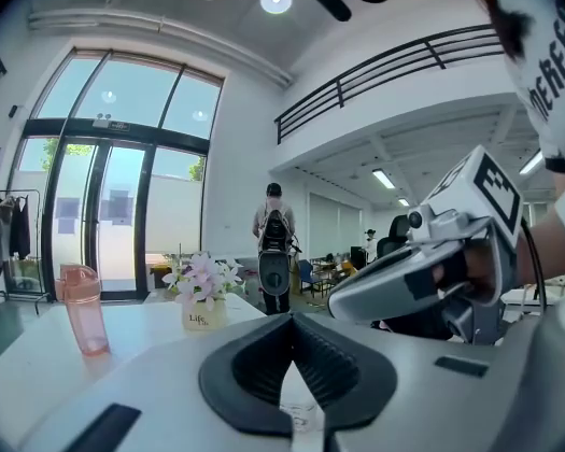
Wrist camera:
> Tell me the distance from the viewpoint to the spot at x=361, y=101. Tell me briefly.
Roughly 1.7 m.
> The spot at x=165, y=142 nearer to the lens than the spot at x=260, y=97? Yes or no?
yes
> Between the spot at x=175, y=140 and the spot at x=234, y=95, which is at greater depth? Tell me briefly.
Farther: the spot at x=234, y=95
